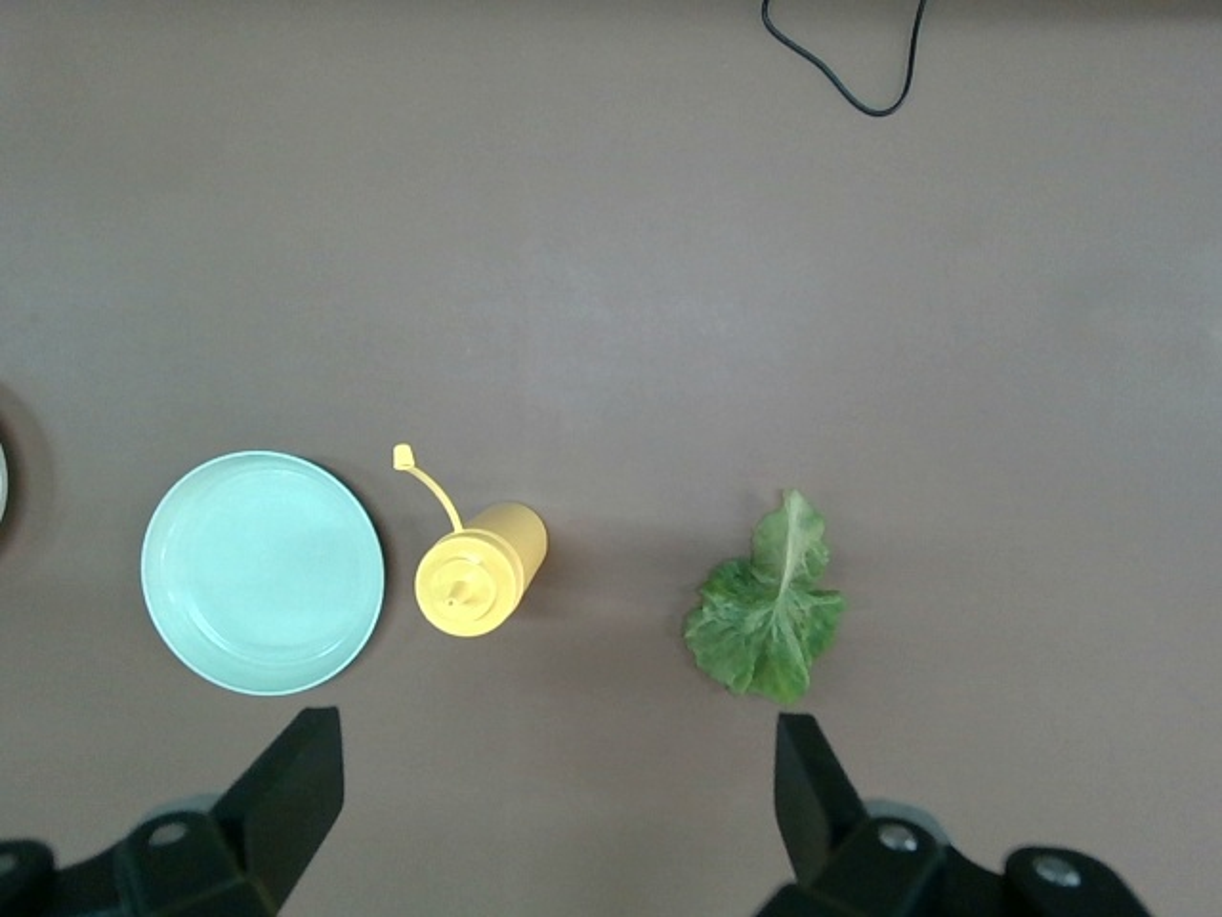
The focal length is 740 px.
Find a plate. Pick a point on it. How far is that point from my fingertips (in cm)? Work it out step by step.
Where the fingertips would meet: at (567, 730), depth ≈ 16.4 cm
Plate: at (260, 558), depth ≈ 60.4 cm
Forward = object depth − fingertip depth = 60.4 − 16.4 = 44.0 cm
Right of the fingertips ≈ -28.1 cm
Down from the fingertips ≈ 2.0 cm
Straight-line distance = √(forward² + right² + down²) = √(44.0² + (-28.1)² + 2.0²) = 52.2 cm
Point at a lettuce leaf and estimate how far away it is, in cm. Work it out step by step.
Position in the image: (760, 621)
Edges: (728, 689), (819, 515)
Apparent size = √((819 − 728)² + (689 − 515)²) = 196 px
Physical size ≈ 15.8 cm
Distance from the camera = focal length × physical size / apparent size = 740 × 15.8 / 196 = 59.7 cm
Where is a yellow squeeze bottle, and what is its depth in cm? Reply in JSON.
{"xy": [472, 577], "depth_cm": 43.5}
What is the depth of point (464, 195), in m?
0.588
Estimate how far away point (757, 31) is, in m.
0.573
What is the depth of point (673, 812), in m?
0.616
